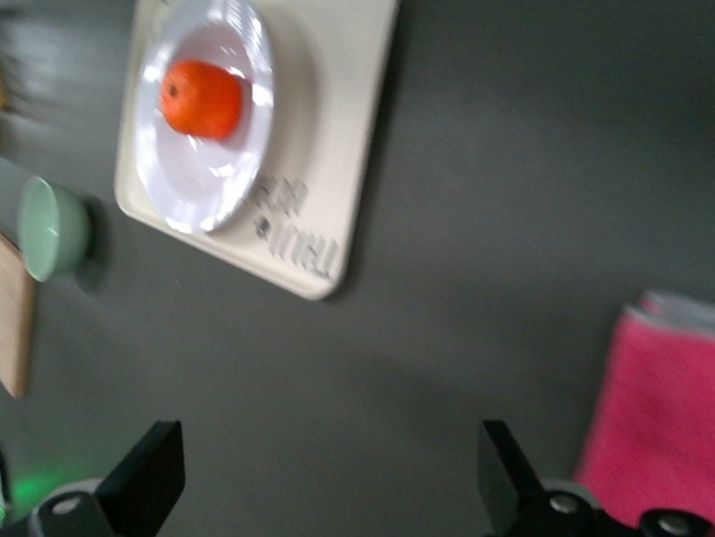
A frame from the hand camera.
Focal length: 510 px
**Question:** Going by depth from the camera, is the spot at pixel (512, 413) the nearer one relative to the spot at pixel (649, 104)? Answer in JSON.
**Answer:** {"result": false}

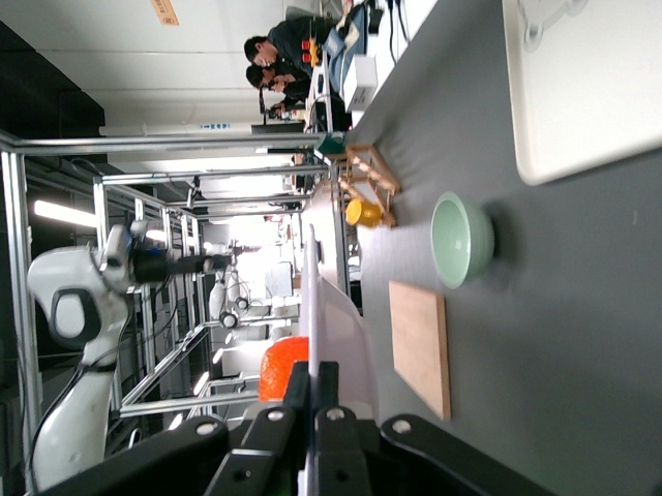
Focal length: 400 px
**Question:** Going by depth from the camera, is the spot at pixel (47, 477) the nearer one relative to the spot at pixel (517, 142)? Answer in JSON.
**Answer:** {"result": false}

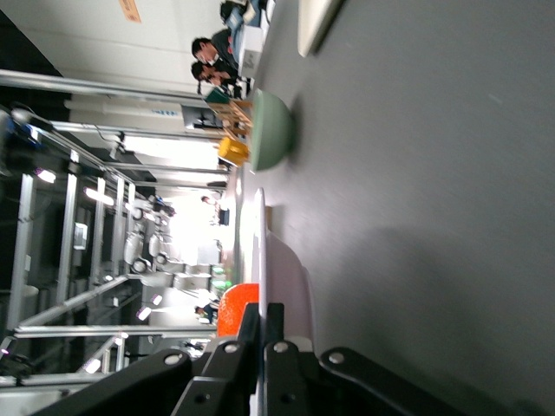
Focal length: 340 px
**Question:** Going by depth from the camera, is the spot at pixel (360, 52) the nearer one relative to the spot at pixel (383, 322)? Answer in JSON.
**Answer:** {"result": false}

